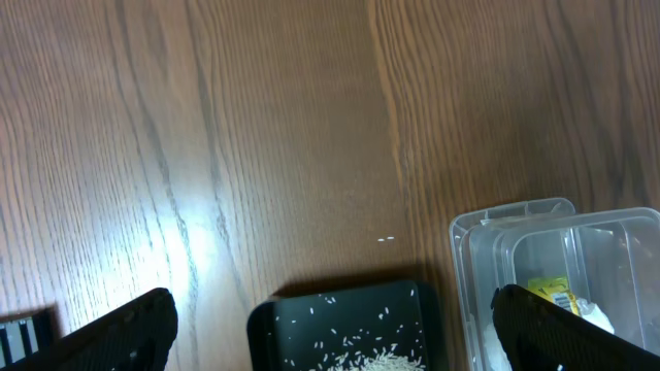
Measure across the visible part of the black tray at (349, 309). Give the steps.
Physical span ≈ 21.0 cm
Opposite edges: (248, 325), (441, 325)
Span in pixels = 441 − 248 = 193 px
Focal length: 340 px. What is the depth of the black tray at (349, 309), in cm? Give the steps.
Distance from the camera = focal length × physical span ÷ span in pixels = 340 × 21.0 ÷ 193 = 37.0 cm
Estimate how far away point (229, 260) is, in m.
0.358
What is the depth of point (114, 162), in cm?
35.4
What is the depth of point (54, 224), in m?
0.351
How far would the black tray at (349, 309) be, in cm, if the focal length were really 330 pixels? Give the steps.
Distance from the camera = focal length × physical span ÷ span in pixels = 330 × 21.0 ÷ 193 = 35.9 cm
